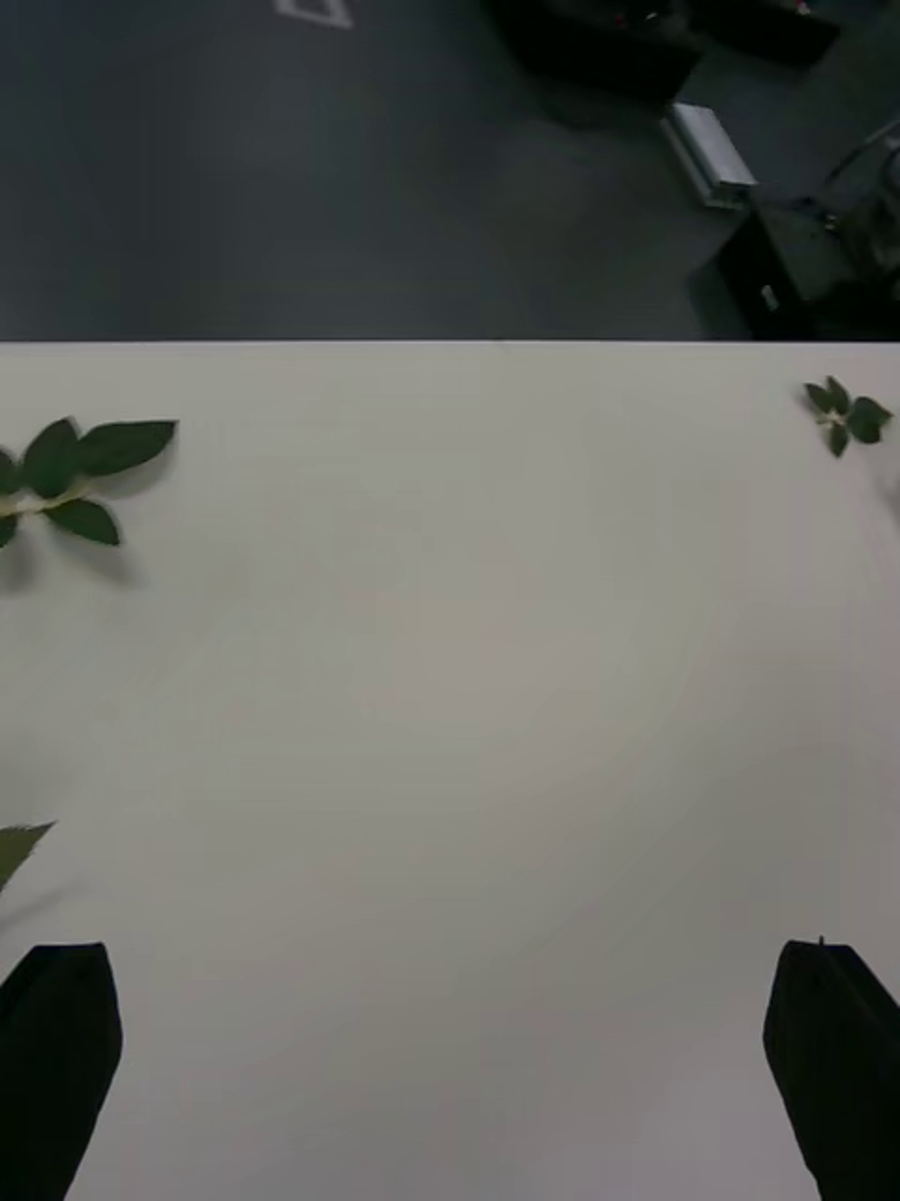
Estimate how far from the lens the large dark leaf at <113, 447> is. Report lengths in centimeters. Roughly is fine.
Approx. 46 cm
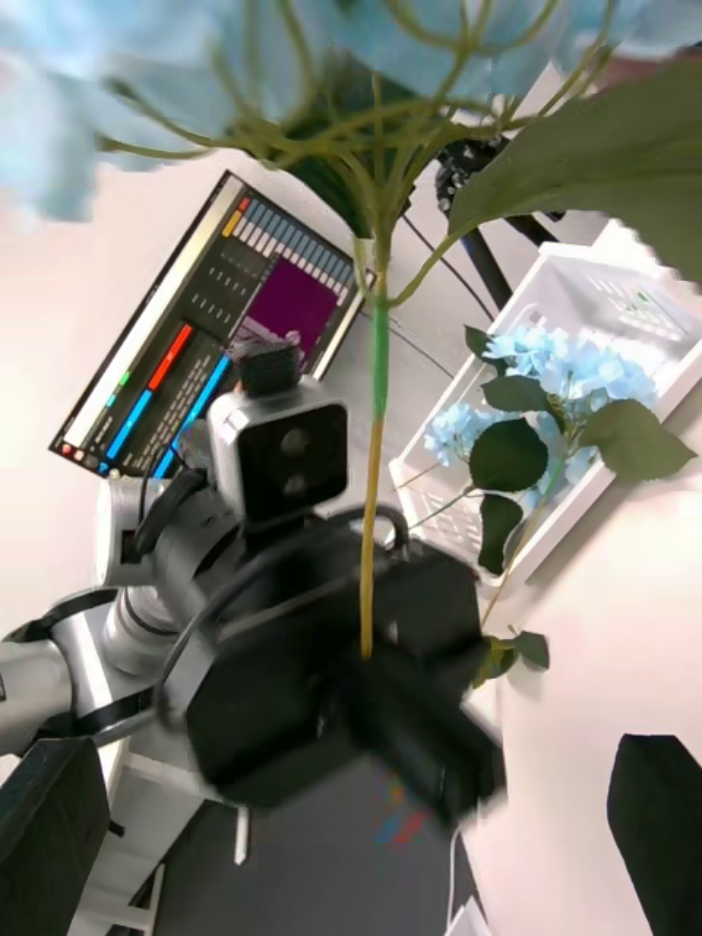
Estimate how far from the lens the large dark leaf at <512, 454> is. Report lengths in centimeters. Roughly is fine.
Approx. 64 cm
